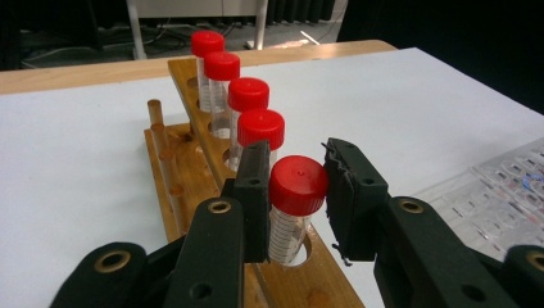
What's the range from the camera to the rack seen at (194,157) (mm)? Around 259 millimetres.
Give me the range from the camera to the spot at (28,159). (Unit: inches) Around 10 inches.
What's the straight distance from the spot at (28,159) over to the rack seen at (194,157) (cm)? Around 15 centimetres.
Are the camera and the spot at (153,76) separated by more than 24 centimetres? Yes.
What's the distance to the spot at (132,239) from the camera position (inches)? Around 8 inches.
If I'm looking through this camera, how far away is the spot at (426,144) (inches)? Around 14 inches.
